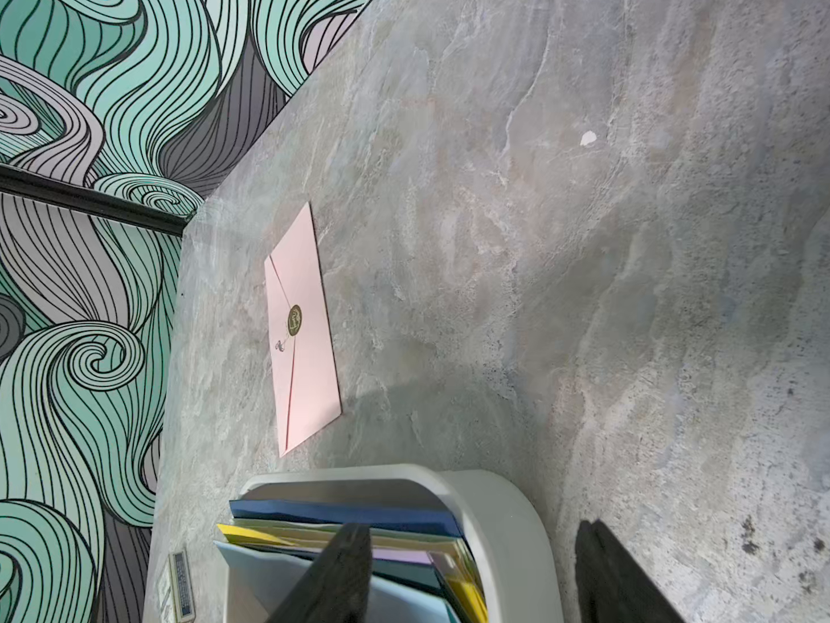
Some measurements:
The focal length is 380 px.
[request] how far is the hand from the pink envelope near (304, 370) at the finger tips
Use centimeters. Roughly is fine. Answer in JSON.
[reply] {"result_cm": 30}
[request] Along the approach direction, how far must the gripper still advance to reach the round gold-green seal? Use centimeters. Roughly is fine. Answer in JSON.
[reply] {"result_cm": 29}
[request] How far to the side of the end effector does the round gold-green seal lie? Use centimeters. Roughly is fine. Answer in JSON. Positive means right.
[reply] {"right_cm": -18}
